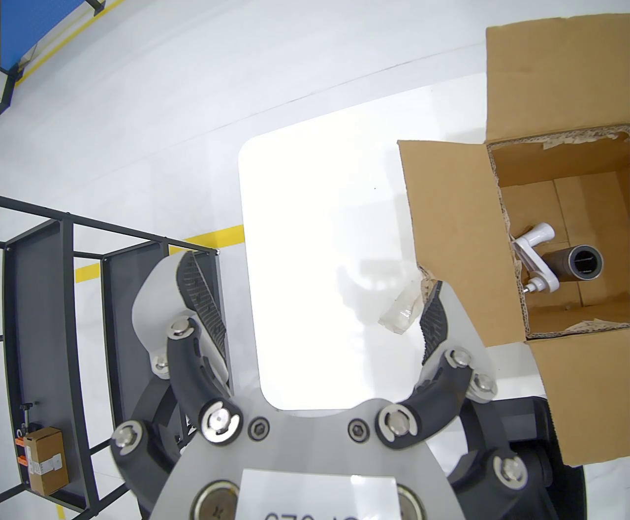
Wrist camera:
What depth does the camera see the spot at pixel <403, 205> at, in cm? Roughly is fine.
44 cm.
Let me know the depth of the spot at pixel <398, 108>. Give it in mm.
461 mm.
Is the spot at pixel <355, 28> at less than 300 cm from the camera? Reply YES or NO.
YES.
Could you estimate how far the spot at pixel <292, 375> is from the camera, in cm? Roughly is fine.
46 cm.
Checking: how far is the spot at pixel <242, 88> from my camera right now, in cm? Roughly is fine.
133 cm.
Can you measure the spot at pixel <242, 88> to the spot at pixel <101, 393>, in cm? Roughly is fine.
199 cm.
